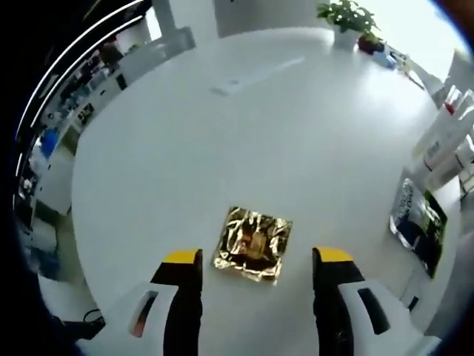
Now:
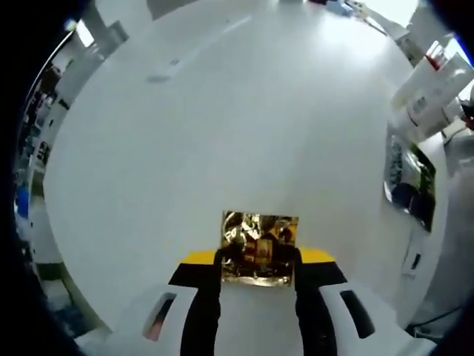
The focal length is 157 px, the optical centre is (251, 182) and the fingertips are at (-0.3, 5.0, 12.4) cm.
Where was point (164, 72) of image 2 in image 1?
[224, 88]
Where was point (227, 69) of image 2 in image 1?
[277, 99]
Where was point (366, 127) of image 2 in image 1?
[383, 168]
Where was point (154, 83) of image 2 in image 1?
[212, 94]
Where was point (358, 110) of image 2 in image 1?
[379, 153]
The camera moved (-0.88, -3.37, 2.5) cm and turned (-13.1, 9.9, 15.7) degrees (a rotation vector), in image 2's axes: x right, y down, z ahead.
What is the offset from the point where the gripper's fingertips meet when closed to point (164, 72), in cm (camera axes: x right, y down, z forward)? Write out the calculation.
In image 1: (224, 88)
Lens distortion: too large to triangulate
Depth ≈ 17.4 cm
Right of the camera ≈ -13.8 cm
Down from the camera ≈ -17.4 cm
From the fingertips = (right, down, depth) − fingertips = (-13.8, -17.4, 17.4) − (-0.3, 5.0, 12.4) = (-13.5, -22.4, 5.0) cm
Would closing now pinch that exact spot? no
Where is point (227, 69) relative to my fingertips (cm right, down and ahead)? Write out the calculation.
In image 1: (277, 99)
Lens distortion: too large to triangulate
Depth ≈ 16.7 cm
Right of the camera ≈ -3.2 cm
Down from the camera ≈ -14.9 cm
From the fingertips = (right, down, depth) − fingertips = (-3.2, -14.9, 16.7) − (-0.3, 5.0, 12.4) = (-2.9, -19.9, 4.3) cm
Would closing now pinch that exact spot? no
